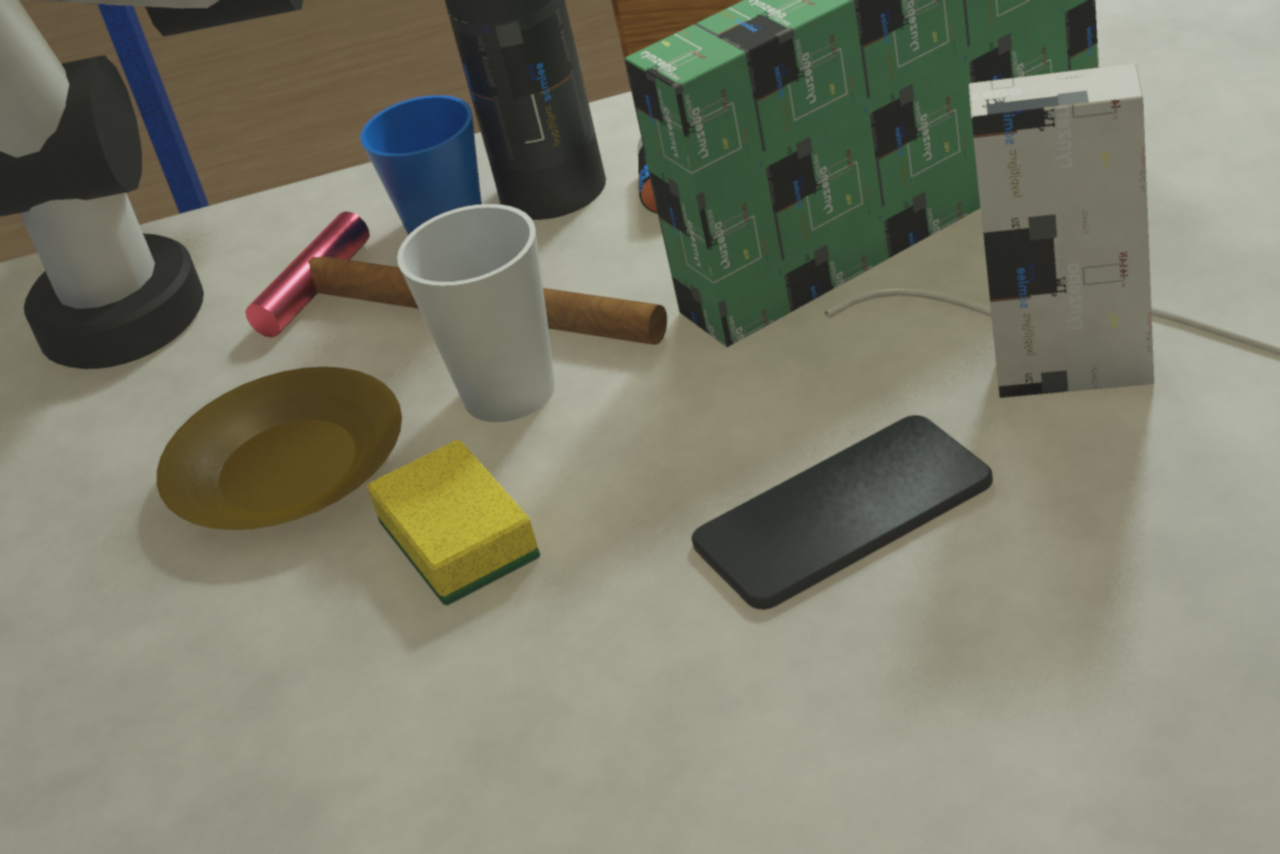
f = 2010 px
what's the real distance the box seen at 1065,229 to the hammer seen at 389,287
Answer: 459 millimetres.
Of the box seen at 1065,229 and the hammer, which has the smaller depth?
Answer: The box.
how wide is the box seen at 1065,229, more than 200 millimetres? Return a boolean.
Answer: False
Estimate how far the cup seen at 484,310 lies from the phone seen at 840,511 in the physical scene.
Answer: 235 millimetres.
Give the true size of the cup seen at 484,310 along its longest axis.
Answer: 128 millimetres.
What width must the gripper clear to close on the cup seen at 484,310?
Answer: 69 millimetres.
